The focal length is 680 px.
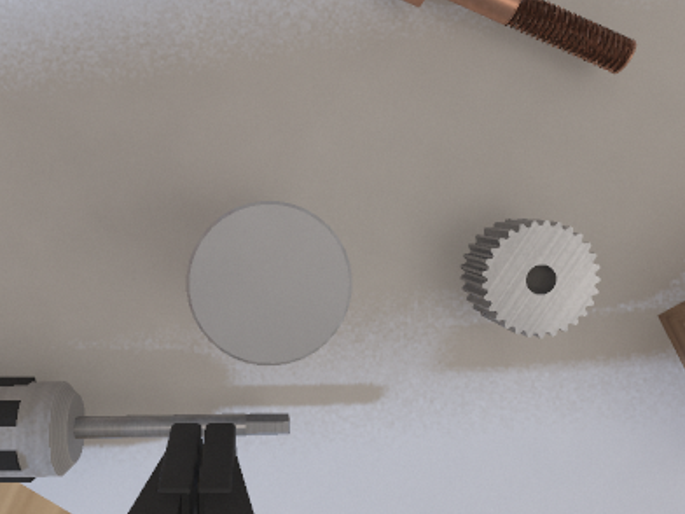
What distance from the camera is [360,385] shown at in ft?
0.544

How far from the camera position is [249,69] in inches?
6.16

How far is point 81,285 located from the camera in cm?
15.6

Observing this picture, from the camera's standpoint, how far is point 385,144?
16.2 centimetres

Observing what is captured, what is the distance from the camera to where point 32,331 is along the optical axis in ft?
0.508

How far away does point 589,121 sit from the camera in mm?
167

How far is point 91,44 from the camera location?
0.152 m

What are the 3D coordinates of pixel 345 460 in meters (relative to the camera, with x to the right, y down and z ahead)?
(0.000, 0.050, 0.167)

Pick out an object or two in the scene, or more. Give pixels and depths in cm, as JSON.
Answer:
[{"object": "gear", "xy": [549, 282], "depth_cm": 15.5}, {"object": "bolt", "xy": [507, 4], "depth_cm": 15.1}, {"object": "cylinder", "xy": [269, 284], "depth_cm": 10.5}]

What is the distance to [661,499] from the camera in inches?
6.98
